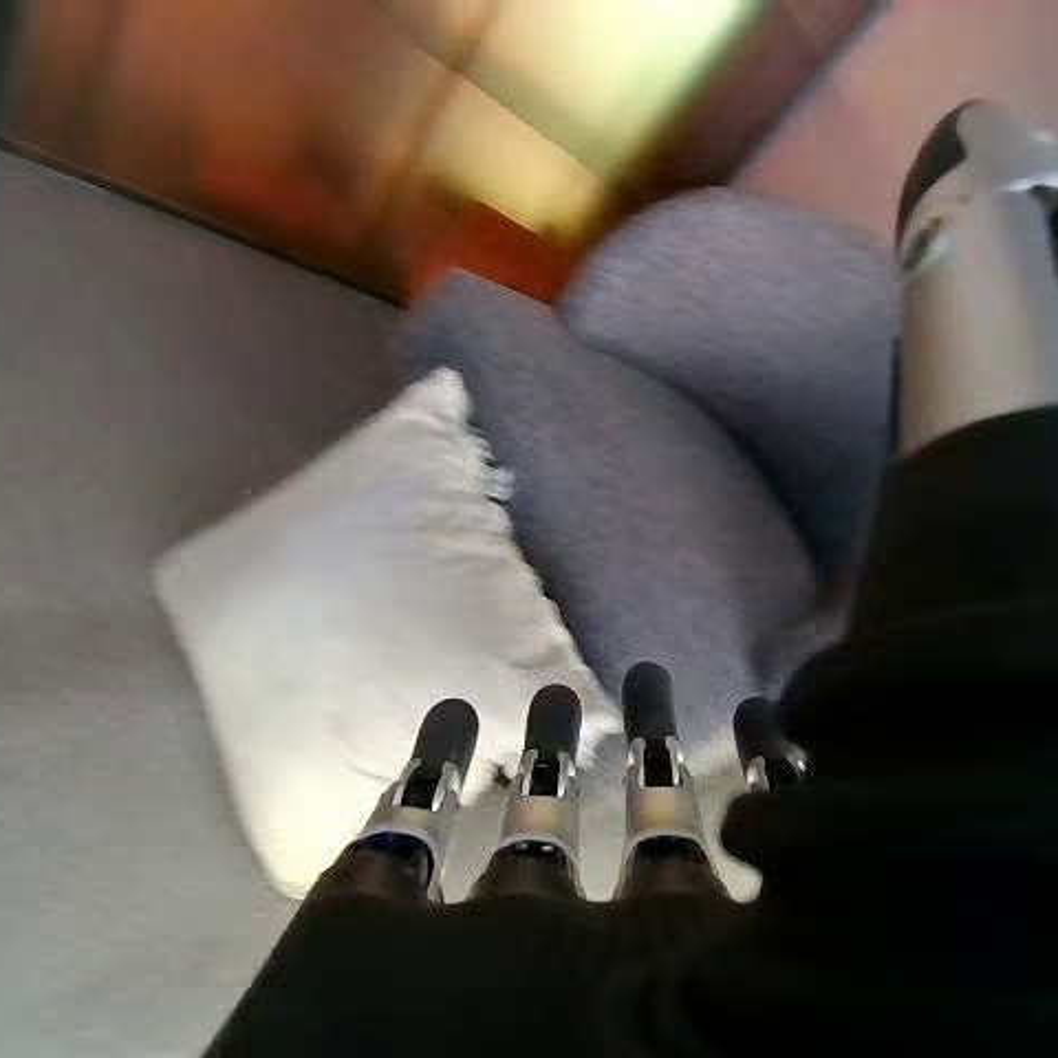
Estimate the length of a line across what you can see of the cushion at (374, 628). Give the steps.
True size ≈ 32.9 cm
Edges: (203, 708), (523, 559)
Apparent size = √((523 - 203)² + (708 - 559)²) = 353 px
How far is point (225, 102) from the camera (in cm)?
100.0
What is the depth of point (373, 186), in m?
1.18
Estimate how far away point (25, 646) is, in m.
0.62
